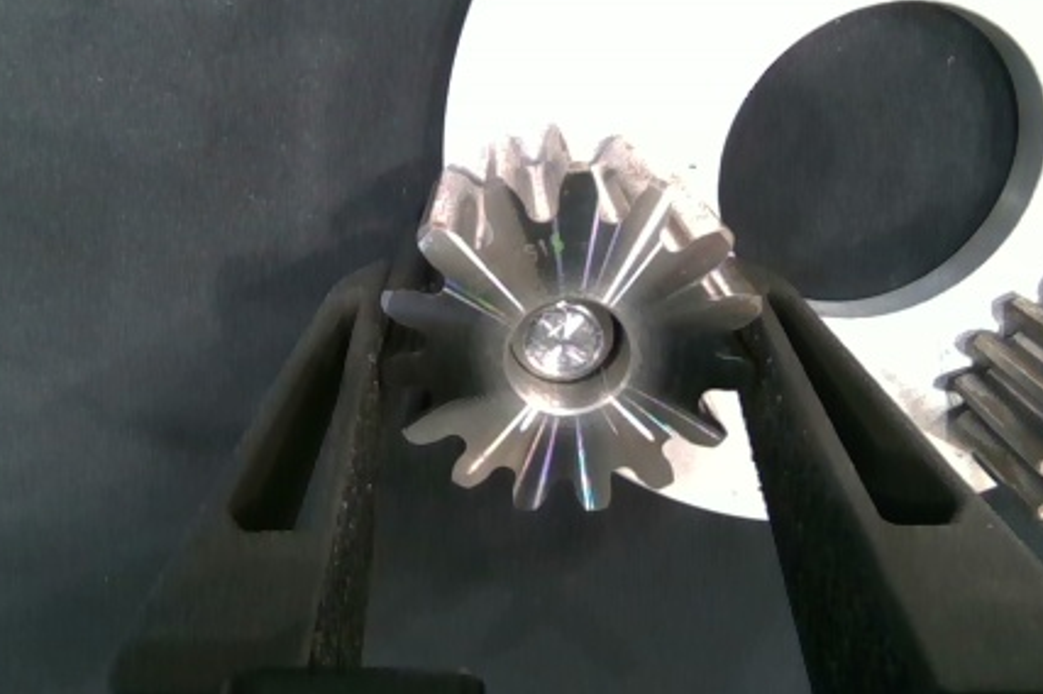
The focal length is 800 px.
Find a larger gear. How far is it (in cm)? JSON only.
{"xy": [587, 309], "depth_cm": 10.7}
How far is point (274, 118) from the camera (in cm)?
12.8
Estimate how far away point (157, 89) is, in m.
0.13
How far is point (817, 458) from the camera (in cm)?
8.4
